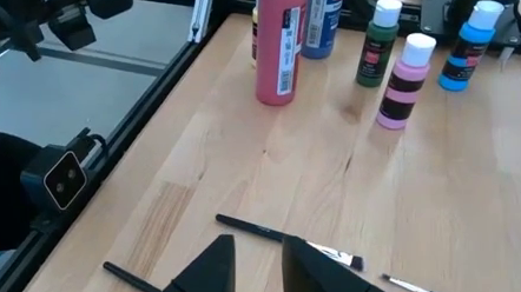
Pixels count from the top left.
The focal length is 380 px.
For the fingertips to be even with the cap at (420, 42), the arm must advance 295 millimeters.
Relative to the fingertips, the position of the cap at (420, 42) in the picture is higher.
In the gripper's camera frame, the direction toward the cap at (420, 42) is up.
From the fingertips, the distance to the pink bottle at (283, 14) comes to 332 millimeters.
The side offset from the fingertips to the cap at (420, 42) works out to 175 millimeters to the right.
